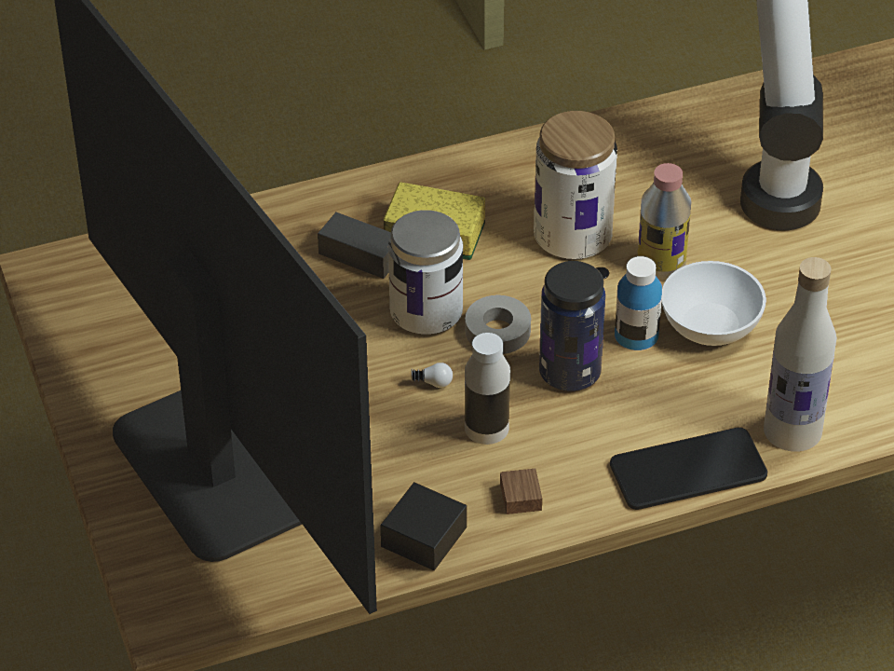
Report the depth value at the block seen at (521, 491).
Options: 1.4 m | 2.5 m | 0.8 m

2.5 m

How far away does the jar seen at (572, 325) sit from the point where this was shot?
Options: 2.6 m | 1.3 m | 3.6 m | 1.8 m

2.6 m

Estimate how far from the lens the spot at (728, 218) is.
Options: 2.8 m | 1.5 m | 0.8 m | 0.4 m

2.8 m

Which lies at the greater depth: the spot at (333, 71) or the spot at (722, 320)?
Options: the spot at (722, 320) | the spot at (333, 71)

the spot at (333, 71)

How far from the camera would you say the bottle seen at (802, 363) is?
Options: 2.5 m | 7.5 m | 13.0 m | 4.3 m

2.5 m

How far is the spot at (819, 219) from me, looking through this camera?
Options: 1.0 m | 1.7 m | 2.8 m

2.8 m

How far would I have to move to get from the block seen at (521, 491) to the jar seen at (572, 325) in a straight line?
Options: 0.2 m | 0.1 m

0.2 m

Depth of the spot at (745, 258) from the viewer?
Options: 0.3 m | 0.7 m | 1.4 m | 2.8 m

2.8 m

